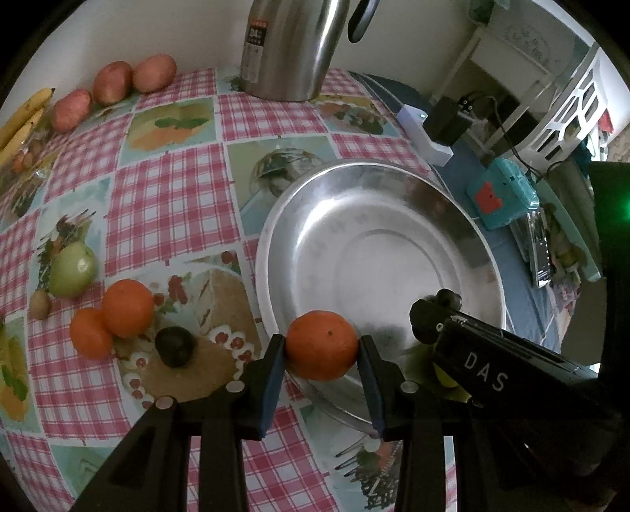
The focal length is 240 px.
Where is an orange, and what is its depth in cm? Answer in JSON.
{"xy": [322, 344], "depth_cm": 10.4}
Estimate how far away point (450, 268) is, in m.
0.22
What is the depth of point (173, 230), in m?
0.16
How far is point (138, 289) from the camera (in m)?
0.12
